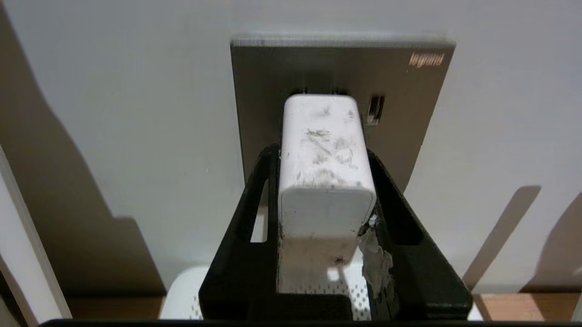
distance from camera to the spot at pixel (507, 80) = 0.13m.
the spot at pixel (426, 211) depth from viewpoint = 0.18m.
depth gap the spot at pixel (564, 299) vs the spot at pixel (497, 210) = 0.06m.
the spot at pixel (538, 70) camera distance = 0.13m.
the spot at pixel (426, 211)–the spot at pixel (475, 13) distance = 0.11m.
real distance the spot at pixel (507, 80) to the spot at pixel (497, 210) = 0.09m.
depth to the spot at pixel (475, 13) = 0.11m.
the spot at pixel (459, 20) distance from viewpoint = 0.11m.
